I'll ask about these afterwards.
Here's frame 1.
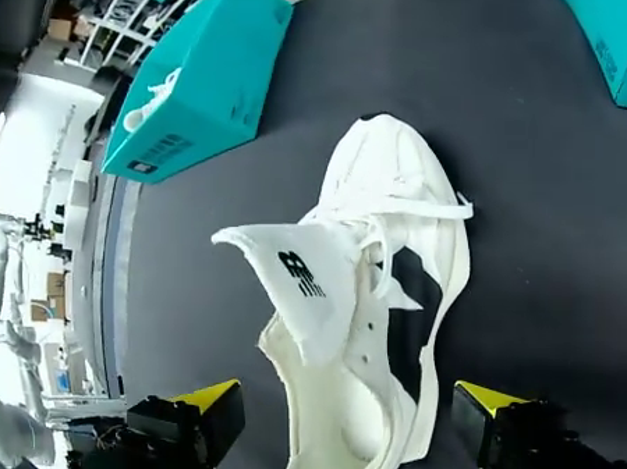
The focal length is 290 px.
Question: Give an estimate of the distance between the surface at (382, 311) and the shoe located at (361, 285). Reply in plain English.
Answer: From the surface at (382, 311) to the shoe located at (361, 285) it is 1.9 cm.

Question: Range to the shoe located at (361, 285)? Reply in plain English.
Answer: The distance between the lens and the shoe located at (361, 285) is 14.8 cm.

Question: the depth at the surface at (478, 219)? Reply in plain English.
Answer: The depth at the surface at (478, 219) is 19.8 cm.

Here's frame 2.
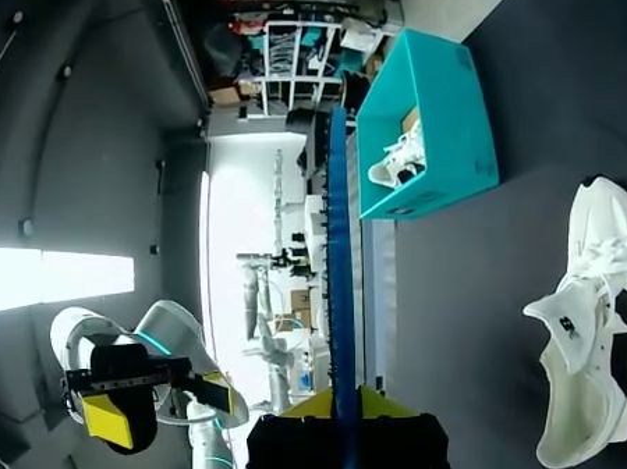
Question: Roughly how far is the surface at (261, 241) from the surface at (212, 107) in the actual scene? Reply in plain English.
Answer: A string stretched from the surface at (261, 241) to the surface at (212, 107) would measure 277.8 cm.

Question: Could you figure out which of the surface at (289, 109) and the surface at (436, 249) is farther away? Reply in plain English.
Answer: Out of the surface at (289, 109) and the surface at (436, 249), the one further from the camera is the surface at (289, 109).

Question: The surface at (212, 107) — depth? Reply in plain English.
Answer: The z-distance from the camera to the surface at (212, 107) is 500.8 cm.

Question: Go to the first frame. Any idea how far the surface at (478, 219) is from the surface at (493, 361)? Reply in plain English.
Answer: The real-world distance between the surface at (478, 219) and the surface at (493, 361) is approximately 10.9 cm.

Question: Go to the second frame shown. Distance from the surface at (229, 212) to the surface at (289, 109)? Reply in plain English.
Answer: Measured in 3D, the distance from the surface at (289, 109) to the surface at (229, 212) is 204.8 cm.

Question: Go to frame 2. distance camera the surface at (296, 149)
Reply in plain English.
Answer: The surface at (296, 149) lies at roughly 498.3 cm from the camera.

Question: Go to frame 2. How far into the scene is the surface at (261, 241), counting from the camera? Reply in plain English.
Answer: From where the picture was taken, the surface at (261, 241) is about 488.7 cm away.

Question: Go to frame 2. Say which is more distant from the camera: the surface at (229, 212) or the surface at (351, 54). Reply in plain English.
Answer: Between the surface at (229, 212) and the surface at (351, 54), the object deeper in the scene is the surface at (229, 212).

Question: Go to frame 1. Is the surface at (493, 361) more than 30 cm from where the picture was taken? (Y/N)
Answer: N

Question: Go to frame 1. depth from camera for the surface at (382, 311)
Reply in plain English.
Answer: The depth of the surface at (382, 311) is 15.1 cm.

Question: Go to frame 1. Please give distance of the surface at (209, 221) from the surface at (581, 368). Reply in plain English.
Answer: Between the surface at (209, 221) and the surface at (581, 368), the distance is 46.1 cm.

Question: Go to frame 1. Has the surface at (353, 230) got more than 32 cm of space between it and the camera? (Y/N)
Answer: N

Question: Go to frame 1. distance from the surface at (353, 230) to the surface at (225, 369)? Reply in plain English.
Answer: The actual distance between the surface at (353, 230) and the surface at (225, 369) is close to 29.6 cm.

